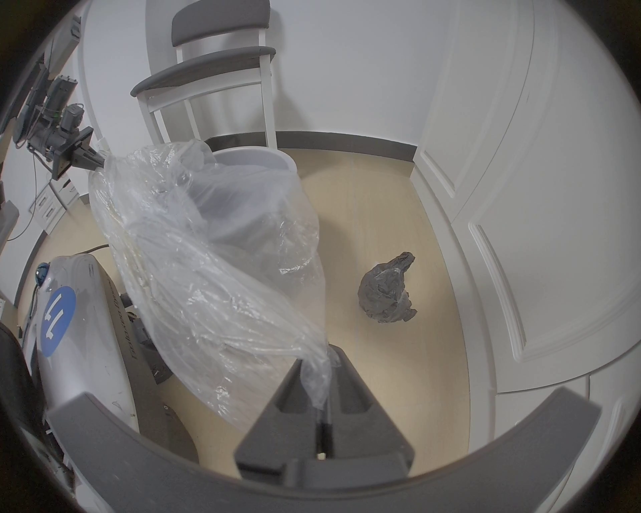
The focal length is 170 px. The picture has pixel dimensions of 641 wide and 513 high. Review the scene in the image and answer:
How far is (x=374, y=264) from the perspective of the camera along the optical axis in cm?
41.3

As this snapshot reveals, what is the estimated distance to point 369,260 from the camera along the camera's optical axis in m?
0.419

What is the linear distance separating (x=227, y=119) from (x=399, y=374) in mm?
1207

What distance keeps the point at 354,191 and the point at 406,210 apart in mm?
198

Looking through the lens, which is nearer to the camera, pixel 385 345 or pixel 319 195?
pixel 385 345

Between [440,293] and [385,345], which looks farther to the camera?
[440,293]

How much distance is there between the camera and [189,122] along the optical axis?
58.0 cm

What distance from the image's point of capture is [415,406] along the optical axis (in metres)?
0.231

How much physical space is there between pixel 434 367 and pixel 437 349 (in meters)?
0.040

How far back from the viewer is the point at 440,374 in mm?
261

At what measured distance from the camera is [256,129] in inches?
29.12

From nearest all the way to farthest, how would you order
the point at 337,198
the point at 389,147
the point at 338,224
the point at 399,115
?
the point at 338,224
the point at 337,198
the point at 399,115
the point at 389,147

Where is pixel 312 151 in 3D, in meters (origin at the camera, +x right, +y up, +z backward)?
(-0.036, 0.541, -0.802)

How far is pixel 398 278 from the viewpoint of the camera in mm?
225

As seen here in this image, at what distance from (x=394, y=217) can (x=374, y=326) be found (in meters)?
0.354

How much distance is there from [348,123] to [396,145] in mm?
275

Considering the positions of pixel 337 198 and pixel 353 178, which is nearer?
pixel 337 198

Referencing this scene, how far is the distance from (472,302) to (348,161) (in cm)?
74.2

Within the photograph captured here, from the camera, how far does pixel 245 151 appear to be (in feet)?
0.840

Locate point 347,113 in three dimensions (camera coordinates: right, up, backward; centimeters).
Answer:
(12.7, 67.4, -66.2)

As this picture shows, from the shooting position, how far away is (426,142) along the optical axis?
500 millimetres

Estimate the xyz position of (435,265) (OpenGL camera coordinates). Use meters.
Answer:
(0.315, -0.022, -0.416)

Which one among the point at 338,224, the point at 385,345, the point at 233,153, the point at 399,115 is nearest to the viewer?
the point at 233,153
